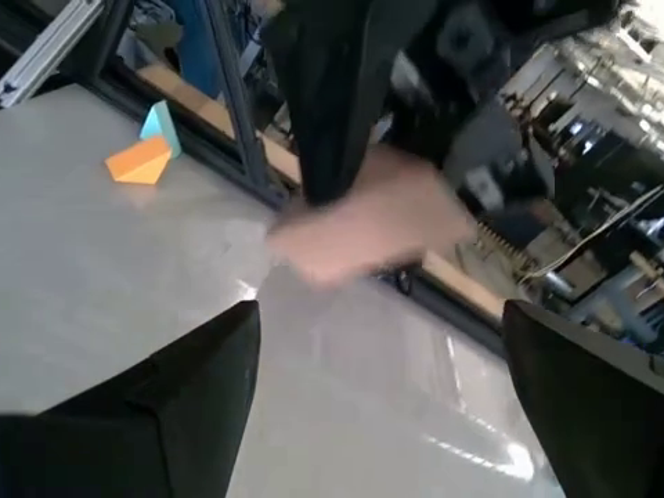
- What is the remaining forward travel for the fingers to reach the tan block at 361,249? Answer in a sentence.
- In the pointing direction, the distance still to close between the jaws and the tan block at 361,249 is 0.024 metres.
